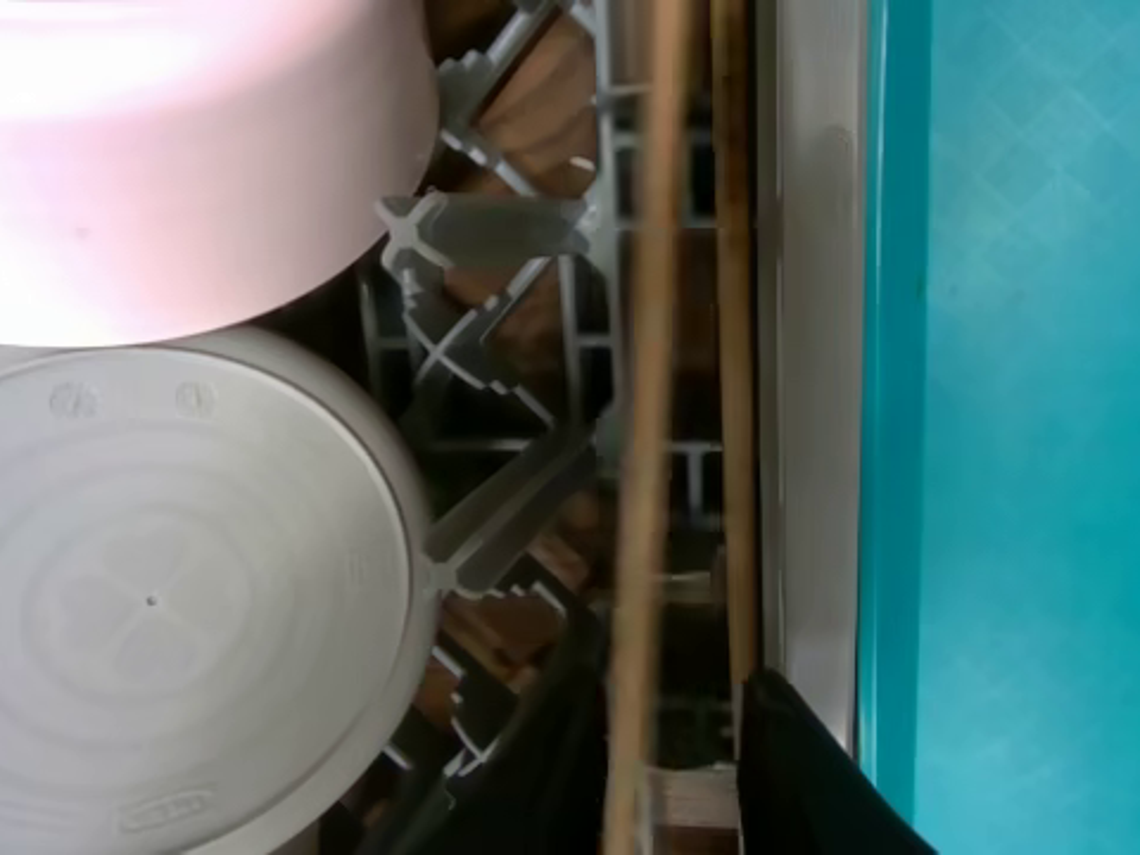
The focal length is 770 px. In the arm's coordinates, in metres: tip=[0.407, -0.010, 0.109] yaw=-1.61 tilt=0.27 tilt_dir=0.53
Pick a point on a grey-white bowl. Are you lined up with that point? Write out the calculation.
Grey-white bowl: at (127, 621)
Where the gripper would land: (731, 478)
Offset right in the picture ≈ -0.088 m
Offset up in the picture ≈ -0.003 m
Picture right, in the arm's axes = (cos(yaw), sin(yaw)) = (cos(-1.61), sin(-1.61)) = (-0.039, -0.999)
Picture up, in the arm's axes = (-sin(yaw), cos(yaw)) = (0.999, -0.039)
Move = offset right × picture right + offset up × picture up = -0.088 × (-0.039, -0.999) + (-0.003) × (0.999, -0.039) = (0.000, 0.088) m
Target = tip + move = (0.407, -0.010) + (0.000, 0.088) = (0.407, 0.078) m
Length of the move = √(0.000² + 0.088²) = 0.088 m
Lined up (within 0.02 m)? 0.088 ≥ 0.02, so no
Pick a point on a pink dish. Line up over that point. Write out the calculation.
Pink dish: at (150, 143)
Where the gripper would land: (731, 478)
Offset right in the picture ≈ -0.073 m
Offset up in the picture ≈ 0.068 m
Picture right, in the arm's axes = (cos(yaw), sin(yaw)) = (cos(-1.61), sin(-1.61)) = (-0.039, -0.999)
Picture up, in the arm's axes = (-sin(yaw), cos(yaw)) = (0.999, -0.039)
Move = offset right × picture right + offset up × picture up = -0.073 × (-0.039, -0.999) + 0.068 × (0.999, -0.039) = (0.071, 0.070) m
Target = tip + move = (0.407, -0.010) + (0.071, 0.070) = (0.478, 0.060) m
Length of the move = √(0.071² + 0.070²) = 0.100 m
Lined up before moving (within 0.02 m)? 0.100 ≥ 0.02, so no
